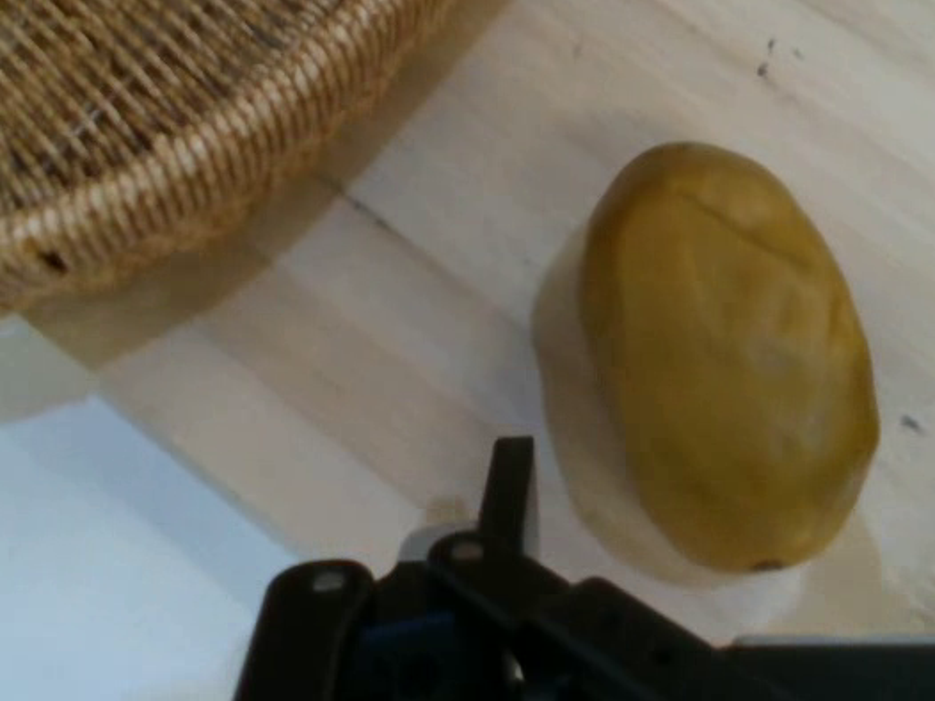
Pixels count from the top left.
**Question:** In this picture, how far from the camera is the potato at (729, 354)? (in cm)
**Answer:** 20.1 cm

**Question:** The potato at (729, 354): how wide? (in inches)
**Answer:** 2.1 in

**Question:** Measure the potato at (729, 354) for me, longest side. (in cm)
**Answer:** 8.8 cm

